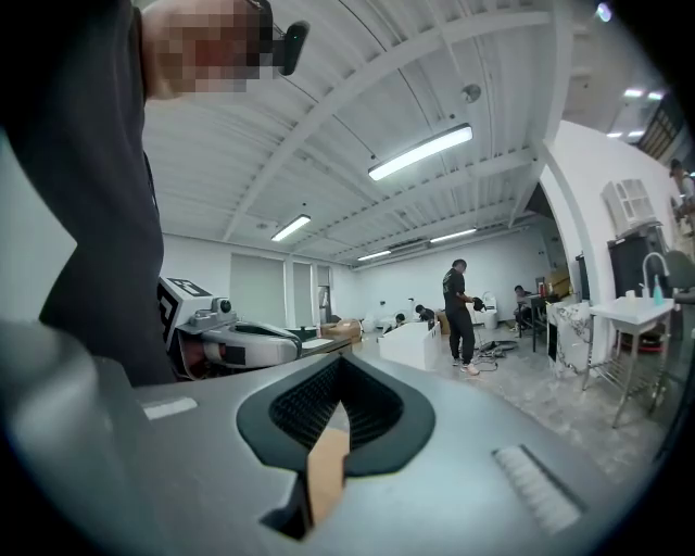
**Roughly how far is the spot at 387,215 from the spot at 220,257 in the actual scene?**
3.85 meters

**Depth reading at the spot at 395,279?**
5.47 meters

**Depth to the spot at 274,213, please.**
2.81 meters

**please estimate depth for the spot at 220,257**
3.25 meters

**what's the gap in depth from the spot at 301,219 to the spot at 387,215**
0.76 meters

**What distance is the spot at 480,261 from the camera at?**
4.00 meters

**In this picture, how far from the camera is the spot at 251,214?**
2.70 meters

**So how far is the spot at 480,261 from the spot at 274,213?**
5.46 meters

